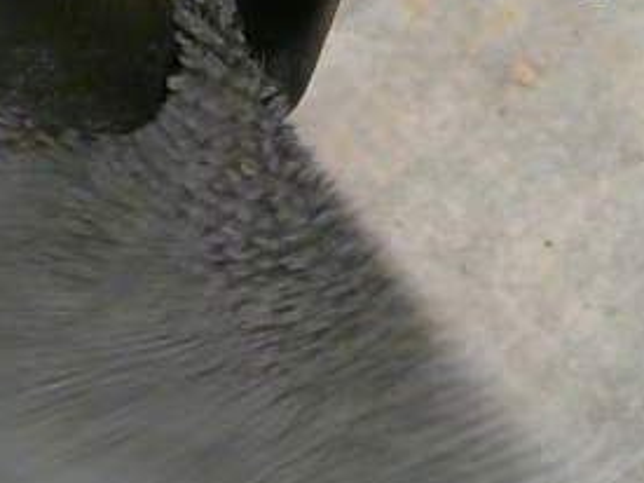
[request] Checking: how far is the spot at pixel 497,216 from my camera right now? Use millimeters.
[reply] About 724 millimeters
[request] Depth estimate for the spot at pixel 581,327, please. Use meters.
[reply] About 0.661 meters
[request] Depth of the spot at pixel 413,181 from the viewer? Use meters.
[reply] About 0.776 meters
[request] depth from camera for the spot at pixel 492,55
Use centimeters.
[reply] About 77.6 centimeters
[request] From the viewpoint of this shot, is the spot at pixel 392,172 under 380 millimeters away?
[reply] No
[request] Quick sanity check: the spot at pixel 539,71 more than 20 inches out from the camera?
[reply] Yes
